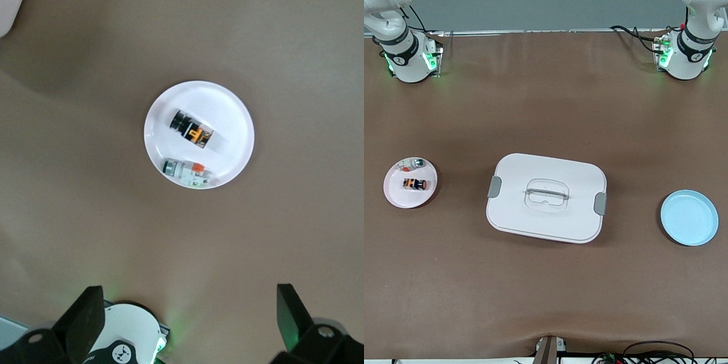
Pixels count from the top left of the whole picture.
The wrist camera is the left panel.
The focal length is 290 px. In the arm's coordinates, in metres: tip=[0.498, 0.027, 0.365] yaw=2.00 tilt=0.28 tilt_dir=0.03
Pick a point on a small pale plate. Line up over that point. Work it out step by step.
Small pale plate: at (236, 106)
Where the gripper would land: (224, 140)
Offset right in the image: about 0.020 m
Offset up in the image: about 0.057 m
Image right, in the arm's axes = (cos(yaw), sin(yaw)) = (cos(2.00), sin(2.00)) = (-0.416, 0.909)
Image up, in the arm's axes = (-sin(yaw), cos(yaw)) = (-0.909, -0.416)
Move = offset right * image right + offset up * image up = 0.020 * (-0.416, 0.909) + 0.057 * (-0.909, -0.416) = (-0.060, -0.006) m
Target = tip + move = (0.498, 0.027) + (-0.060, -0.006) = (0.438, 0.021) m
Length of the move = sqrt((-0.060)^2 + (-0.006)^2) = 0.060 m
Lined up before the move (within 0.02 m)? 0.060 >= 0.02, so no
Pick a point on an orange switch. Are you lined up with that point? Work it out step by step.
Orange switch: at (192, 132)
Where the gripper would land: (224, 140)
Offset right in the image: about -0.049 m
Offset up in the image: about 0.020 m
Image right, in the arm's axes = (cos(yaw), sin(yaw)) = (cos(2.00), sin(2.00)) = (-0.416, 0.909)
Image up, in the arm's axes = (-sin(yaw), cos(yaw)) = (-0.909, -0.416)
Move = offset right * image right + offset up * image up = -0.049 * (-0.416, 0.909) + 0.020 * (-0.909, -0.416) = (0.002, -0.053) m
Target = tip + move = (0.498, 0.027) + (0.002, -0.053) = (0.500, -0.026) m
Length of the move = sqrt(0.002^2 + (-0.053)^2) = 0.053 m
Lined up (within 0.02 m)? 0.053 >= 0.02, so no
